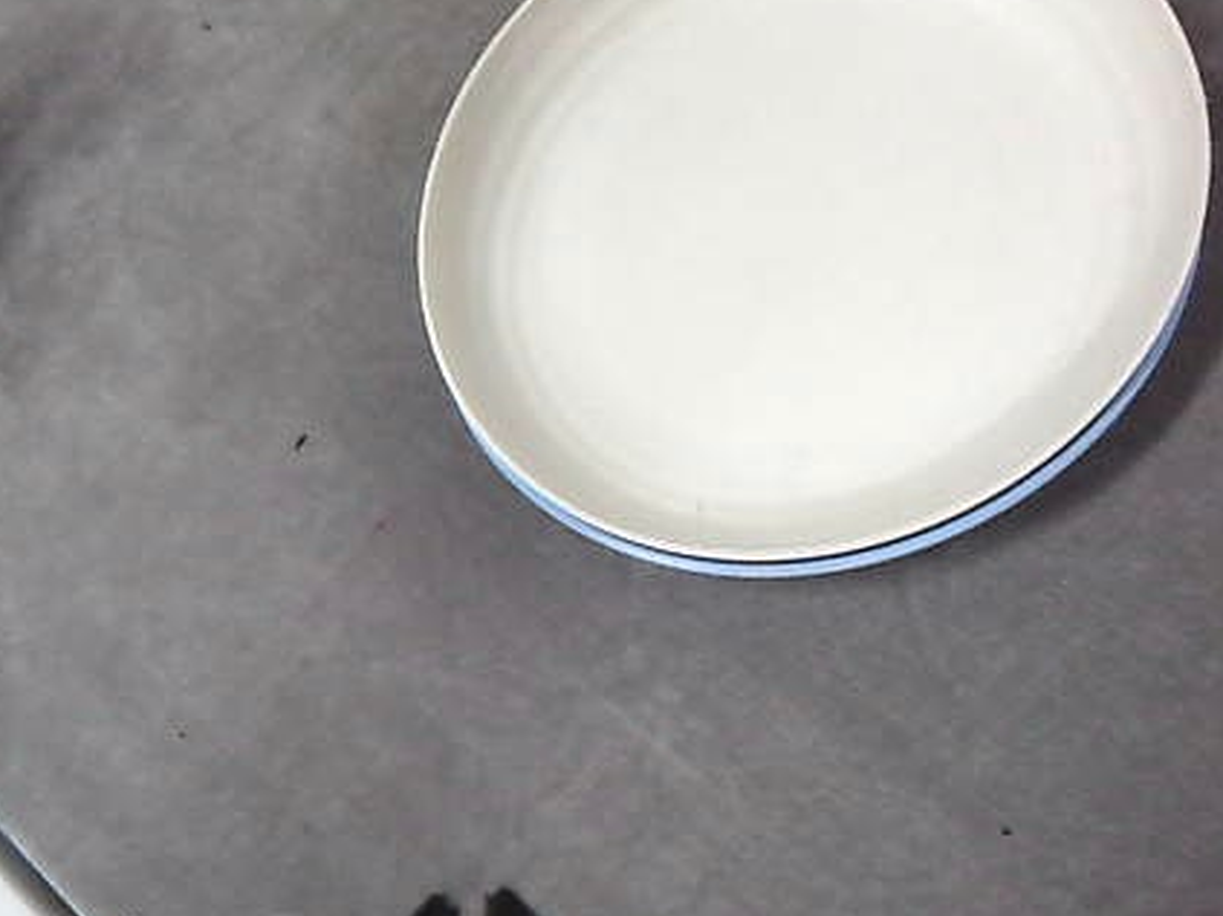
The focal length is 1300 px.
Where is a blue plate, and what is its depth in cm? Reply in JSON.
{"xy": [880, 553], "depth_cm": 32.0}
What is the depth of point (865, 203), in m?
0.364
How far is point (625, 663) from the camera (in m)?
0.355
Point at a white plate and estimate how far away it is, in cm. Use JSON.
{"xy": [813, 238], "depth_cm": 36.7}
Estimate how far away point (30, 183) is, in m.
0.486
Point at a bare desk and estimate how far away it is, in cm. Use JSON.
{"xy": [93, 394], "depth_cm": 44.5}
